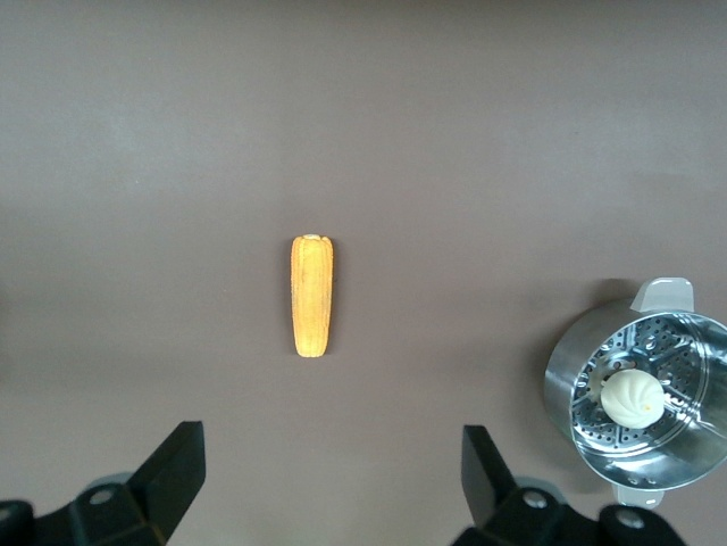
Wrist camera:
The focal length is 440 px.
<question>How much is the width of the corn located at [311, 256]? Reply in plain English.</question>
<answer>A grasp on the corn located at [311, 256] requires a jaw opening of about 1.9 inches.</answer>
<question>What does the corn located at [311, 256] measure lengthwise? Reply in plain English.</question>
<answer>A ruler laid along the corn located at [311, 256] would read about 6.1 inches.</answer>
<question>For this image, determine the depth of the corn located at [311, 256]. Reply in plain English.</question>
<answer>From where the picture was taken, the corn located at [311, 256] is about 20.7 inches away.</answer>
